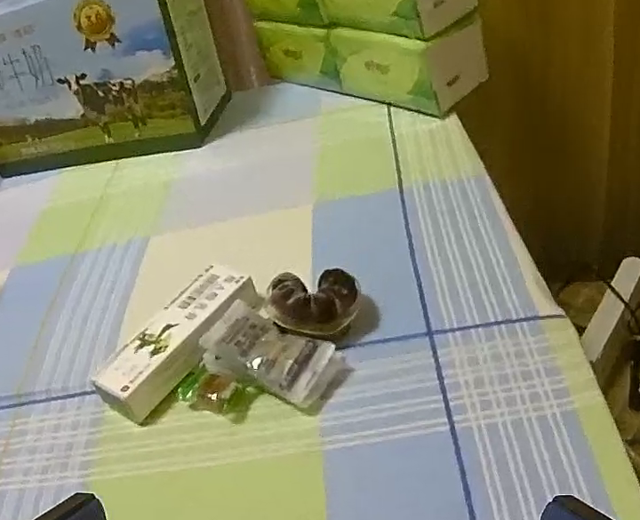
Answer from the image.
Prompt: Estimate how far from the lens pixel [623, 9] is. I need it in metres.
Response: ~0.759 metres

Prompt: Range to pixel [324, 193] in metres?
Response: ~0.580 metres

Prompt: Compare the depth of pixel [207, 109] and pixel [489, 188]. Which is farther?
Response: pixel [207, 109]

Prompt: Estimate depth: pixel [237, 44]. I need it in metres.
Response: ~0.810 metres

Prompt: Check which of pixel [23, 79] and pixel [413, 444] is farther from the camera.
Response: pixel [23, 79]

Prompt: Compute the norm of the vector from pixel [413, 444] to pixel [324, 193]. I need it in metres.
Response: ~0.275 metres

